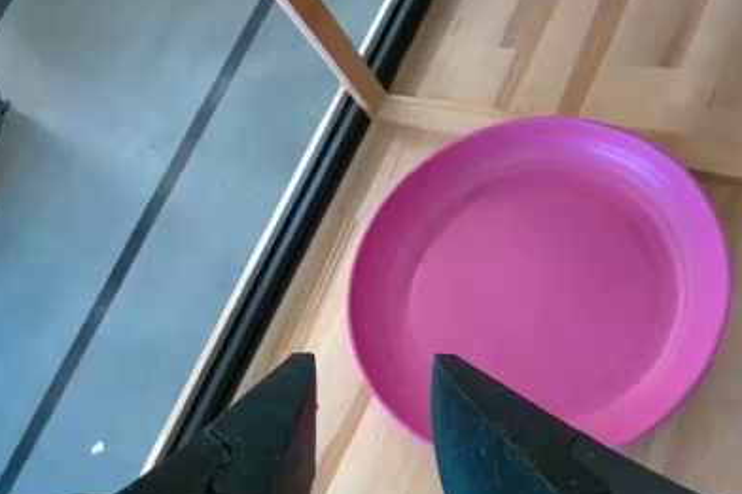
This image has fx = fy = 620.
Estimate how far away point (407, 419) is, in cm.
32.5
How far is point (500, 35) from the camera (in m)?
0.419
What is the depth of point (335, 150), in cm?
43.2
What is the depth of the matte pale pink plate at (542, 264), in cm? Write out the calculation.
Actual size ≈ 19.3 cm
Opposite edges: (353, 274), (730, 286)
Size in the image = √((730 - 353)² + (286 - 274)²) = 377 px
Distance = focal length × actual size / size in the image = 620 × 19.3 / 377 = 31.7 cm
